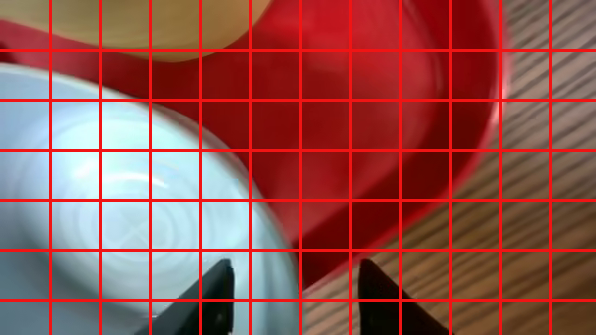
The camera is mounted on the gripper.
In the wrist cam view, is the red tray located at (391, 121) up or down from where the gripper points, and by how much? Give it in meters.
Up by 0.039 metres.
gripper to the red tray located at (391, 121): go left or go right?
Right.
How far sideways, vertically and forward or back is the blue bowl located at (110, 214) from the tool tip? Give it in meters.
Left by 0.065 metres; up by 0.011 metres; forward by 0.016 metres.
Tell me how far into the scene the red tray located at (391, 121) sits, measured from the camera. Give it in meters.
Approximately 0.111 metres.
